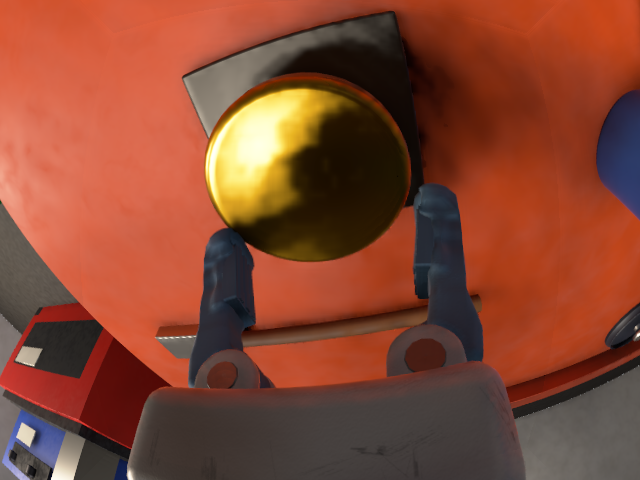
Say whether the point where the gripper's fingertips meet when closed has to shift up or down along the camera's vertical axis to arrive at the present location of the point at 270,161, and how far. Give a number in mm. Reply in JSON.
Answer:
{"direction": "up", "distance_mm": 23}

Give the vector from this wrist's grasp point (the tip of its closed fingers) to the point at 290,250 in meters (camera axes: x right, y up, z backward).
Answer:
(-0.016, -0.010, -0.008)

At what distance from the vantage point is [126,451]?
121.3cm

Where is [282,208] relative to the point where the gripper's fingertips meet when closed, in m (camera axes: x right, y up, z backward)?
(-0.018, 0.007, 0.006)

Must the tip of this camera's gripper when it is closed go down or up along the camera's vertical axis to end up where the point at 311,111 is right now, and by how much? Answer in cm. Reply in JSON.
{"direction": "up", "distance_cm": 3.6}

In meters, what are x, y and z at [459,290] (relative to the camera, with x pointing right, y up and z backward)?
(0.036, -0.013, -0.073)

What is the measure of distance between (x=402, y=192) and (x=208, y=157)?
0.240 ft

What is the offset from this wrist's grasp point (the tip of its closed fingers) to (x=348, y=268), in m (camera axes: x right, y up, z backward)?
(0.018, -0.026, -0.102)

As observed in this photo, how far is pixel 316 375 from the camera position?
13.38 inches

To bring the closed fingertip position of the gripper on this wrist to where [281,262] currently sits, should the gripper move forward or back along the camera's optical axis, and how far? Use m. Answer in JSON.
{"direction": "forward", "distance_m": 0.100}

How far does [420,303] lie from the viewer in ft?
0.82

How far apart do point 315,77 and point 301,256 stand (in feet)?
0.24

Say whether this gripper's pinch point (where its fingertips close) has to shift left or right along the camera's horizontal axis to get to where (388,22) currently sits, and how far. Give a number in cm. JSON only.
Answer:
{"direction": "right", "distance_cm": 2.8}

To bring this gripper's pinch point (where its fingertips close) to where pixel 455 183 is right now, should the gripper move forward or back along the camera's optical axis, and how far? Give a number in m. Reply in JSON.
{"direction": "forward", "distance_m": 0.054}

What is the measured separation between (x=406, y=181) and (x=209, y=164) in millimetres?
73

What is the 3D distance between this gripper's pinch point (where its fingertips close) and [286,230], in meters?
0.02

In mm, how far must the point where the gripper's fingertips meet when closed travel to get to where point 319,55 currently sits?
80

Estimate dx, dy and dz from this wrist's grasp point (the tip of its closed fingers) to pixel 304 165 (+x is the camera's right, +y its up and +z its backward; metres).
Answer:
(-0.009, 0.021, 0.018)

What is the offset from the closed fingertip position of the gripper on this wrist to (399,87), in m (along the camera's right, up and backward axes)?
(0.035, 0.069, -0.009)

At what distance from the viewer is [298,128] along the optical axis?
0.317 feet
